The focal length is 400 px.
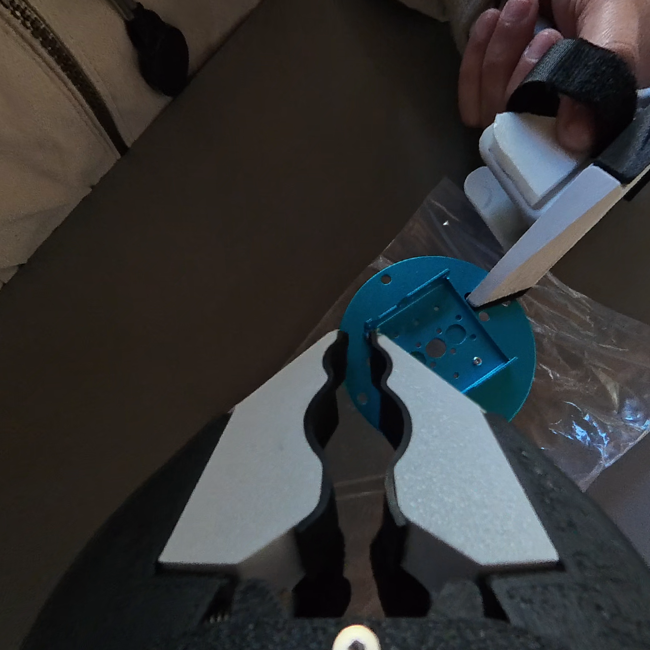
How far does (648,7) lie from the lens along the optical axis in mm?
158

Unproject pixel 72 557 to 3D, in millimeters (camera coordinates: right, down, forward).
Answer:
(-137, 129, 217)

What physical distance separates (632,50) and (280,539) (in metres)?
0.20

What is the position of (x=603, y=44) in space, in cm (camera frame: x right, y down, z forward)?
(10.1, -9.9, 14.9)

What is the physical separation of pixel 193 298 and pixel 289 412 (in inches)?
6.42

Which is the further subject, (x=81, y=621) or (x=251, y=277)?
(x=251, y=277)

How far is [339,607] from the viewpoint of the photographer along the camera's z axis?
0.652 ft

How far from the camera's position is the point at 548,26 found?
18.9 cm

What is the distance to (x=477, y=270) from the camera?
0.535 ft

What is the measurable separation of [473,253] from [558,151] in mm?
78

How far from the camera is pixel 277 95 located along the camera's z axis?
260 mm

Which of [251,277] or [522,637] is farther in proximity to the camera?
[251,277]

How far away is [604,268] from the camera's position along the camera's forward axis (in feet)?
0.73

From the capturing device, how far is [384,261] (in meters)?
0.23

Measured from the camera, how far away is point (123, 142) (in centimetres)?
25.3

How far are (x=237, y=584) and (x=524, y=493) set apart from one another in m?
0.05

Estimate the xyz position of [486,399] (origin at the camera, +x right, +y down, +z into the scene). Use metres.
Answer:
(0.062, 0.029, 0.143)

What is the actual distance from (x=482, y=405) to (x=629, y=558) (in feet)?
0.29

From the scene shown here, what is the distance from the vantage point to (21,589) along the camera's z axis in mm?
216

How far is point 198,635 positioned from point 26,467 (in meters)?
0.24
